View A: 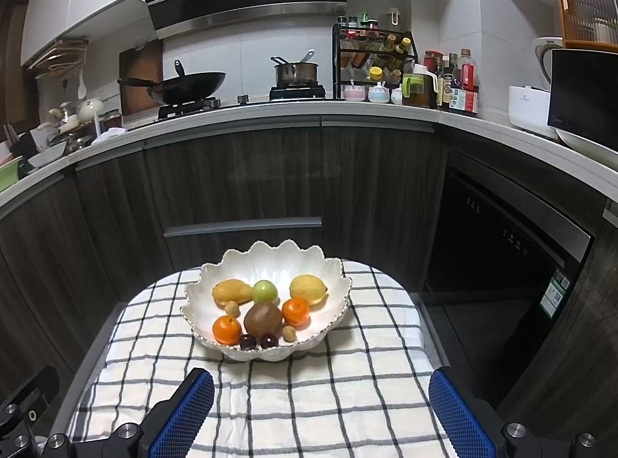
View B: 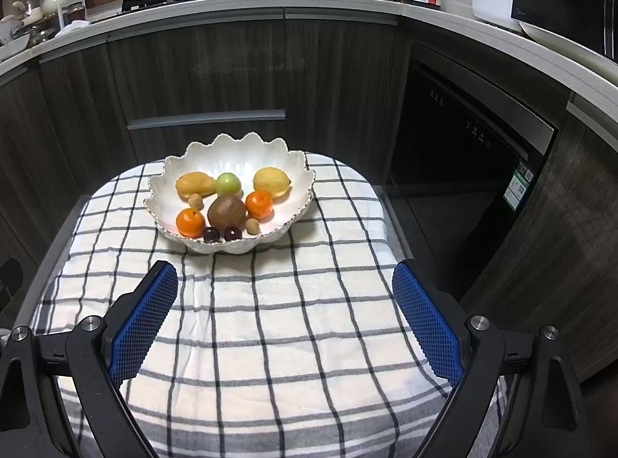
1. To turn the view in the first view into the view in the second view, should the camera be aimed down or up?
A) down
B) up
A)
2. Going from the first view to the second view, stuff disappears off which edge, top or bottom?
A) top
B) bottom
A)
